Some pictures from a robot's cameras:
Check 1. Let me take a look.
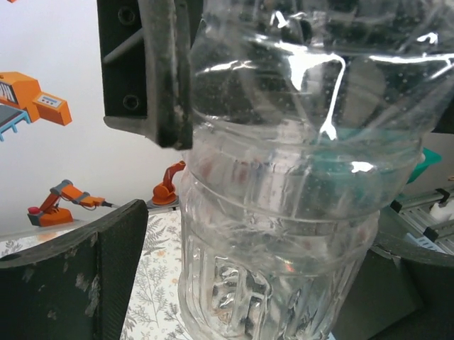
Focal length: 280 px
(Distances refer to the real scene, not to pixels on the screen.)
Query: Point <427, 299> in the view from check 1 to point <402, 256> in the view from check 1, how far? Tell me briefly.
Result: Around 1.1 cm.
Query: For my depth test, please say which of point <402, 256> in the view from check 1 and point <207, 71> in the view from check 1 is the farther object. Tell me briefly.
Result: Point <207, 71> in the view from check 1, I'd say.
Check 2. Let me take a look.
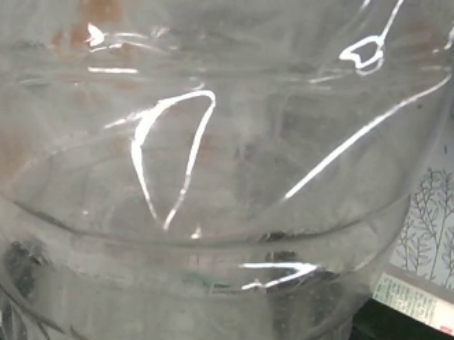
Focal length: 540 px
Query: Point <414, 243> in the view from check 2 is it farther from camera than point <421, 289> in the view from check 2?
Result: Yep.
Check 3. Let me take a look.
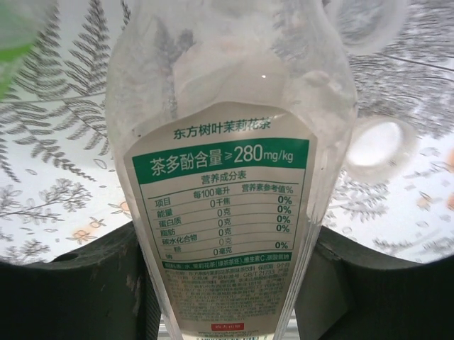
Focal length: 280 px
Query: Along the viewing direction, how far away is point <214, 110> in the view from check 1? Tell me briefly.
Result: Maybe 12.3 cm.
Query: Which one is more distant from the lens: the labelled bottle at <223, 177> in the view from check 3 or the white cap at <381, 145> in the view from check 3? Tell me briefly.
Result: The white cap.
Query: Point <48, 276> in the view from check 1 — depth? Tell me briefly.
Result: Somewhere near 7.3 cm.
